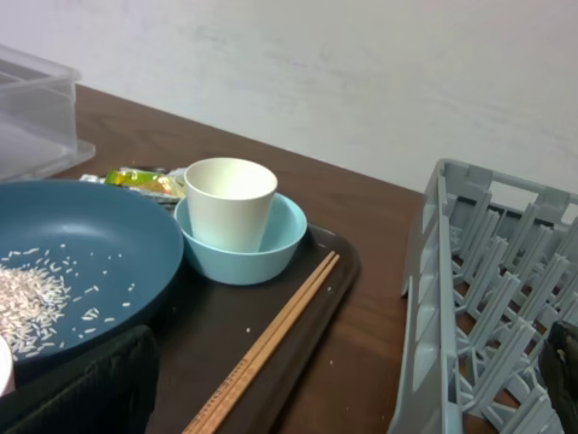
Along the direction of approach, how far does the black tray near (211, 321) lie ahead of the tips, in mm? 172 mm
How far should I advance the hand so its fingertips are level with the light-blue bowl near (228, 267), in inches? 8.3 in
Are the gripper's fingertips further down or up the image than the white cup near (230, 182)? down
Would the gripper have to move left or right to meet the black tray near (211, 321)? left
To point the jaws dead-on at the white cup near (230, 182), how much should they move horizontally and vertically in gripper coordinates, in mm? left 102 mm, down 47 mm
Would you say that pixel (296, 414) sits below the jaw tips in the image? yes
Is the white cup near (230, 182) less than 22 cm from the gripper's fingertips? no
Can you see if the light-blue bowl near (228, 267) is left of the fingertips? yes
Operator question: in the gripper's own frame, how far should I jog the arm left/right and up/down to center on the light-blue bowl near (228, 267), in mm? left 99 mm, down 106 mm
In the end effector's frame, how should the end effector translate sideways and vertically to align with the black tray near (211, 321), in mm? left 105 mm, down 132 mm
